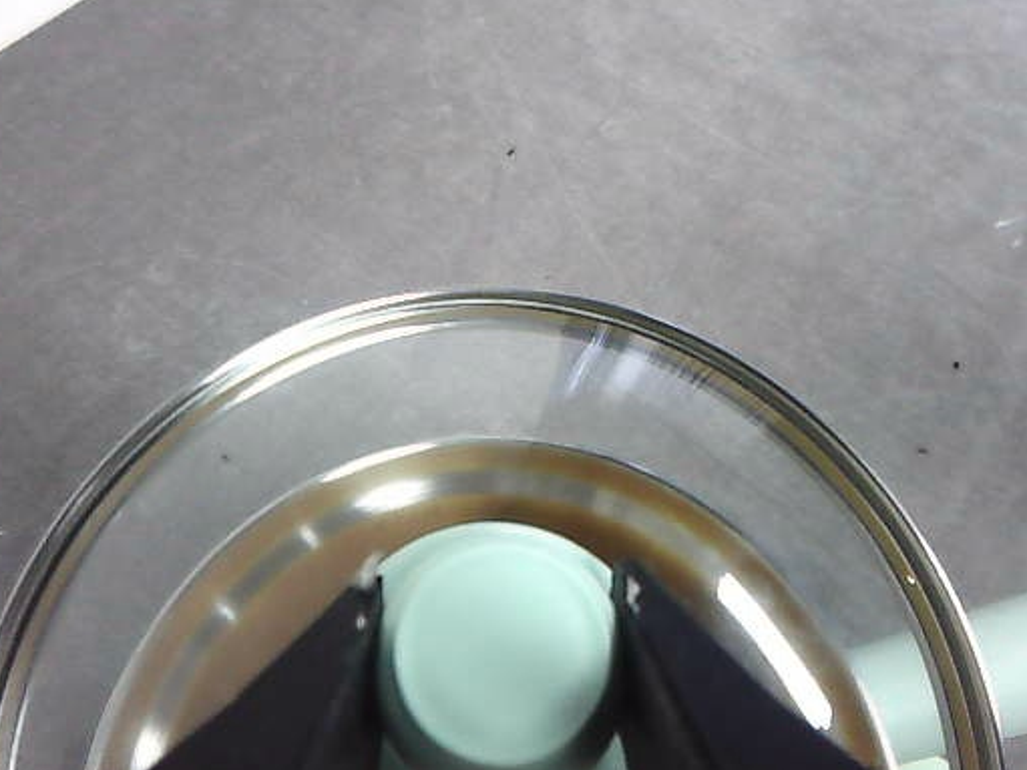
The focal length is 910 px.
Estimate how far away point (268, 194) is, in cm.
46.6
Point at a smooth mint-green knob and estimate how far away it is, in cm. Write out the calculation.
Pixel: (495, 660)
Opposite edges: (380, 665), (611, 665)
Apparent span = 611 - 380 = 231 px
Physical span ≈ 2.6 cm
Depth = focal length × physical span / apparent span = 910 × 2.6 / 231 = 10.2 cm
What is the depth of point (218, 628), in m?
0.15
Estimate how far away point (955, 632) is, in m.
0.15
